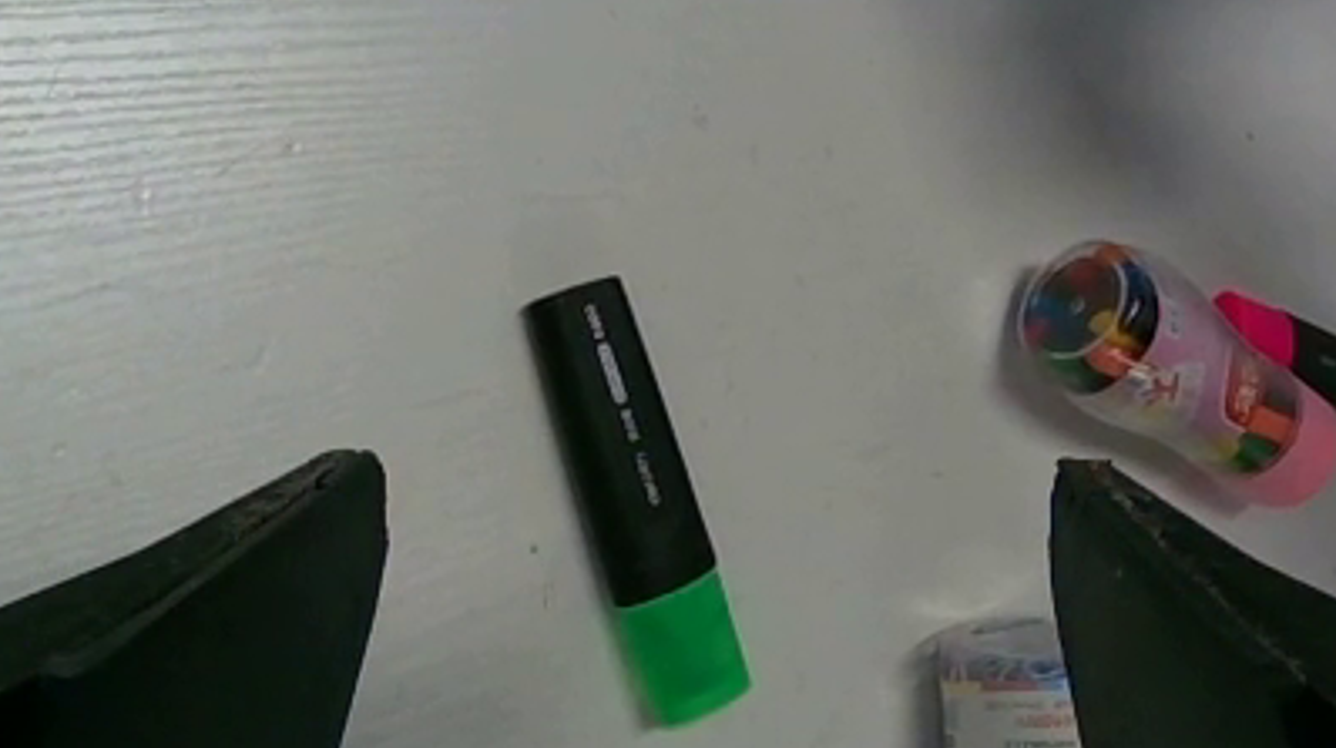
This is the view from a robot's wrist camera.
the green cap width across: 0.024 metres.
